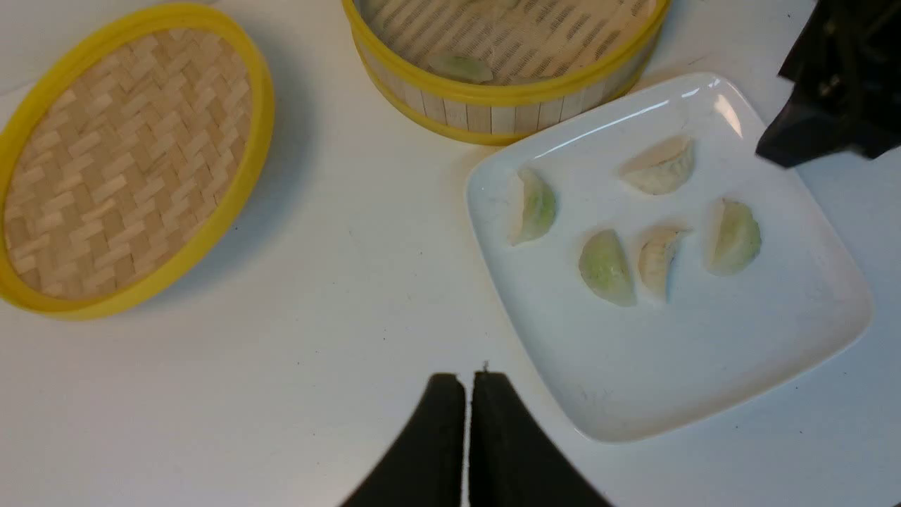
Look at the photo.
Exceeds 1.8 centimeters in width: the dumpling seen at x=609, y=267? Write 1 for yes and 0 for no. 1
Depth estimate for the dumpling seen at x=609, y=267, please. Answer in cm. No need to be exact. 45 centimeters.
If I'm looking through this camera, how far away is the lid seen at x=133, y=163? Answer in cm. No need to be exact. 50 centimeters.
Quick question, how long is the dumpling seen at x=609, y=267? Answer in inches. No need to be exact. 2 inches.
